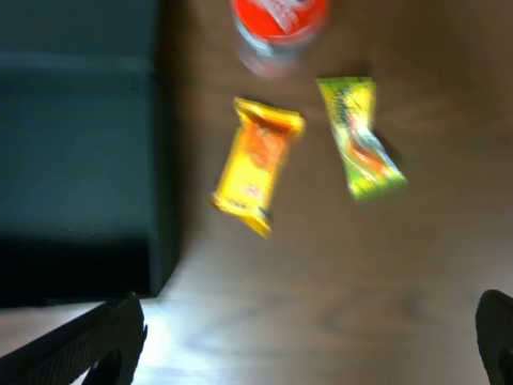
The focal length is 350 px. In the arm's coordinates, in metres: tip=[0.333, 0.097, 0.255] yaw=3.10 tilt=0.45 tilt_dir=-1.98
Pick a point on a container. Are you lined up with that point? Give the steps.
Container: at (280, 25)
Where the gripper would land: (262, 223)
Offset right in the picture ≈ 0.008 m
Offset up in the picture ≈ 0.154 m
Picture right, in the arm's axes = (cos(yaw), sin(yaw)) = (cos(3.10), sin(3.10)) = (-0.999, 0.042)
Picture up, in the arm's axes = (-sin(yaw), cos(yaw)) = (-0.042, -0.999)
Move = offset right × picture right + offset up × picture up = 0.008 × (-0.999, 0.042) + 0.154 × (-0.042, -0.999) = (-0.014, -0.154) m
Goal = tip + move = (0.333, 0.097) + (-0.014, -0.154) = (0.319, -0.057) m
Distance to move = √((-0.014)² + (-0.154)²) = 0.155 m
Lined up (within 0.02 m)? 0.155 ≥ 0.02, so no
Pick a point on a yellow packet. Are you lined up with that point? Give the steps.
Yellow packet: at (270, 128)
Where the gripper would land: (262, 223)
Offset right in the picture ≈ 0.007 m
Offset up in the picture ≈ 0.091 m
Picture right, in the arm's axes = (cos(yaw), sin(yaw)) = (cos(3.10), sin(3.10)) = (-0.999, 0.042)
Picture up, in the arm's axes = (-sin(yaw), cos(yaw)) = (-0.042, -0.999)
Move = offset right × picture right + offset up × picture up = 0.007 × (-0.999, 0.042) + 0.091 × (-0.042, -0.999) = (-0.011, -0.091) m
Goal = tip + move = (0.333, 0.097) + (-0.011, -0.091) = (0.322, 0.006) m
Distance to move = √((-0.011)² + (-0.091)²) = 0.092 m
Lined up (within 0.02 m)? 0.092 ≥ 0.02, so no
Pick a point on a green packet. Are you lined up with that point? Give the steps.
Green packet: at (373, 172)
Where the gripper would land: (262, 223)
Offset right in the picture ≈ 0.109 m
Offset up in the picture ≈ 0.051 m
Picture right, in the arm's axes = (cos(yaw), sin(yaw)) = (cos(3.10), sin(3.10)) = (-0.999, 0.042)
Picture up, in the arm's axes = (-sin(yaw), cos(yaw)) = (-0.042, -0.999)
Move = offset right × picture right + offset up × picture up = 0.109 × (-0.999, 0.042) + 0.051 × (-0.042, -0.999) = (-0.111, -0.046) m
Goal = tip + move = (0.333, 0.097) + (-0.111, -0.046) = (0.222, 0.051) m
Distance to move = √((-0.111)² + (-0.046)²) = 0.120 m
Lined up (within 0.02 m)? 0.120 ≥ 0.02, so no
